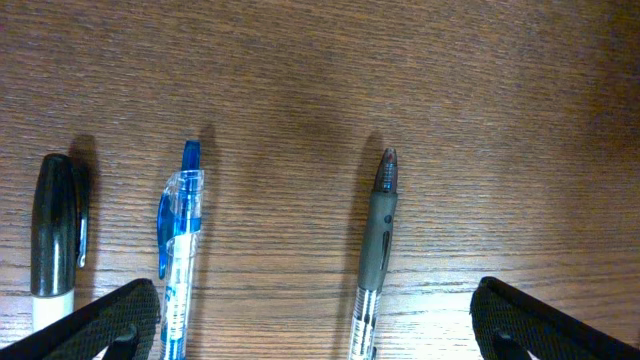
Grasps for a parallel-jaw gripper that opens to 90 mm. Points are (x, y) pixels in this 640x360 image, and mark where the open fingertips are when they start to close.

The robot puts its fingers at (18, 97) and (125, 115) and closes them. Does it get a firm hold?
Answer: No

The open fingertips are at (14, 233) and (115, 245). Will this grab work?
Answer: Yes

